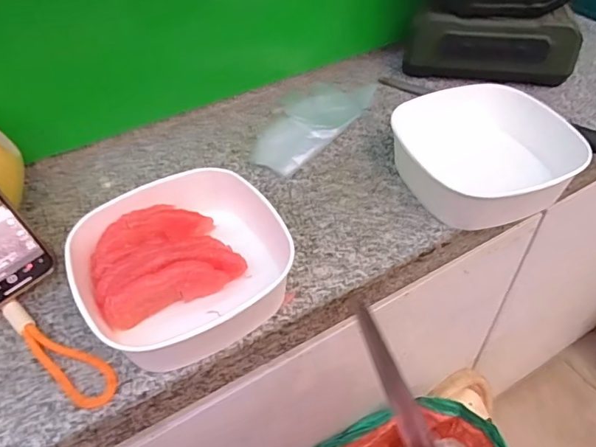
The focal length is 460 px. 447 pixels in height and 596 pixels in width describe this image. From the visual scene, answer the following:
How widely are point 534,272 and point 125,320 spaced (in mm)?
1155

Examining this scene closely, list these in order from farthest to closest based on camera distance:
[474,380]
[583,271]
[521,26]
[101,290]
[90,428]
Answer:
[583,271] → [474,380] → [521,26] → [101,290] → [90,428]

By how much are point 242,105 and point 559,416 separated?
3.518 feet

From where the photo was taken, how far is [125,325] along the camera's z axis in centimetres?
36.3

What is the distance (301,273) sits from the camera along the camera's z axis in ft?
1.351

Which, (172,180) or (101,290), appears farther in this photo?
(172,180)

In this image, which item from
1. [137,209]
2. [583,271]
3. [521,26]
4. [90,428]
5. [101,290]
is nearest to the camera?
[90,428]

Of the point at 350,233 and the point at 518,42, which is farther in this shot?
the point at 518,42

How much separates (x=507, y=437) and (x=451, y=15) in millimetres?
1020

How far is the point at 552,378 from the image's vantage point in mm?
1154

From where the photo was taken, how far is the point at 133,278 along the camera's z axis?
13.86 inches

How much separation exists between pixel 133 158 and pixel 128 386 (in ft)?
0.910

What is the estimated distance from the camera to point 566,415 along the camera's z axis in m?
1.115

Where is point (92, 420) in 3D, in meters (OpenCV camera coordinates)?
(-0.147, 0.141, 0.331)

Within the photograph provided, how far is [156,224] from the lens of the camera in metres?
0.398

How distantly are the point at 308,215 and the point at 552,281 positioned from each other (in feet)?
3.273

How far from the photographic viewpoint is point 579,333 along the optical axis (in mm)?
1207

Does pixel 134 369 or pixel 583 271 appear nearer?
pixel 134 369

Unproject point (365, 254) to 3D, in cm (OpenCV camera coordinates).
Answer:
(6.1, 2.9, 42.1)

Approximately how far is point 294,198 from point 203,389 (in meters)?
0.205

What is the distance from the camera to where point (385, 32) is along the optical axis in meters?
0.679

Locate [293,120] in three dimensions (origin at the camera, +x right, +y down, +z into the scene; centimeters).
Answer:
(-0.6, -12.2, 54.9)

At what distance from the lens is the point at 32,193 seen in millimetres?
497
